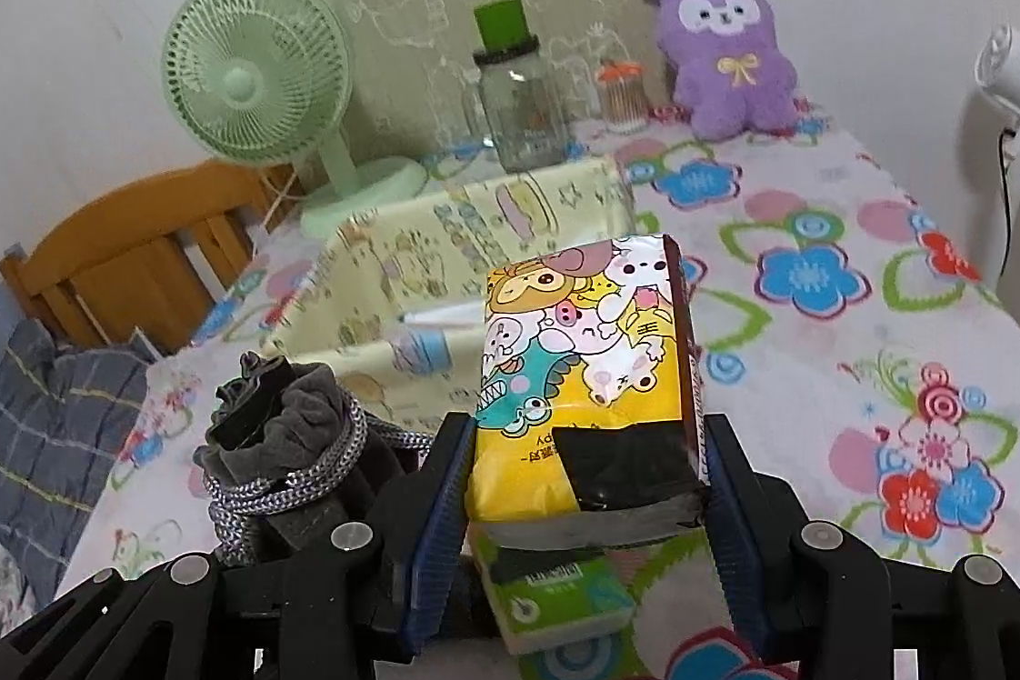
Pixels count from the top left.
how wide the yellow cartoon tissue pack is? Measure in cm. Roughly is fine. Approximately 5 centimetres.
Estimate the camera's range to the green lid. Measure in cm. Roughly is fine. Estimated at 51 centimetres.
Along the viewing direction, how far away is the purple plush rabbit? Measure in cm. Roughly is fine. The camera is 53 centimetres from the purple plush rabbit.
Give me the depth of the yellow cartoon tissue pack. Measure in cm. Roughly is fine. I'd say 10 centimetres.
Straight-line distance, the yellow cartoon tissue pack at (587, 442) to the green lid at (501, 19)? Measure in cm. Roughly is fine. I get 51 centimetres.
